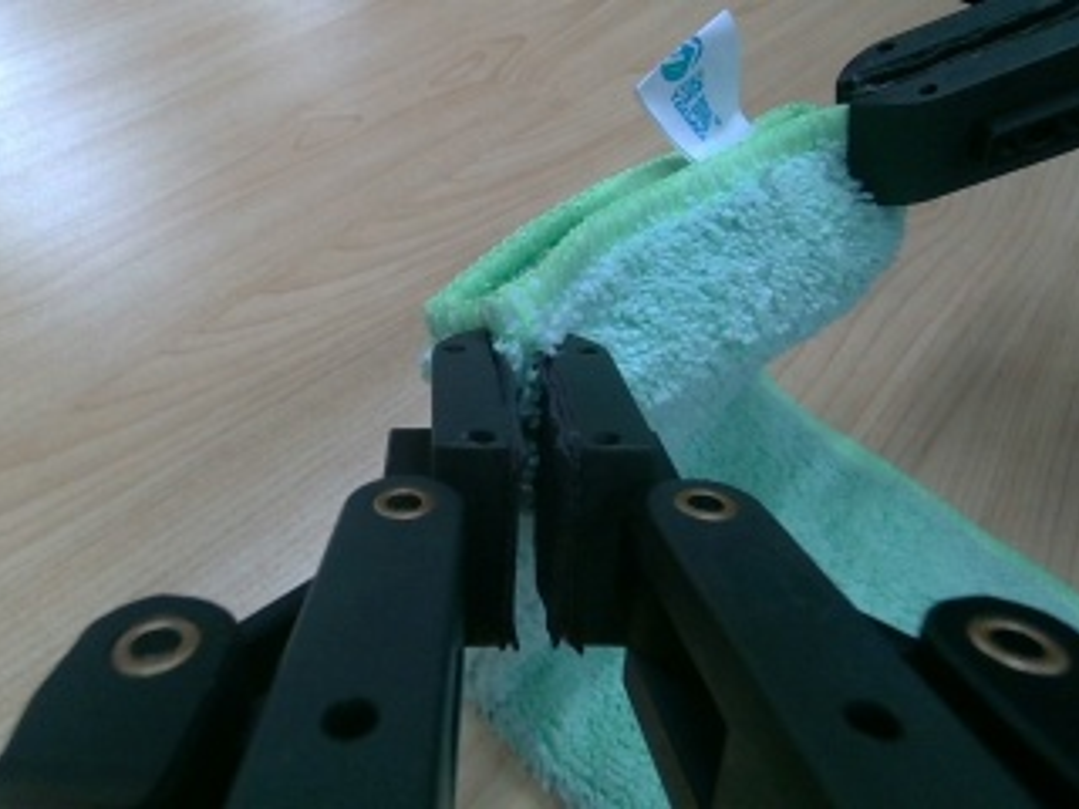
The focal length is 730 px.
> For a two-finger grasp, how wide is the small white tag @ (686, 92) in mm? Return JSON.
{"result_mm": 15}
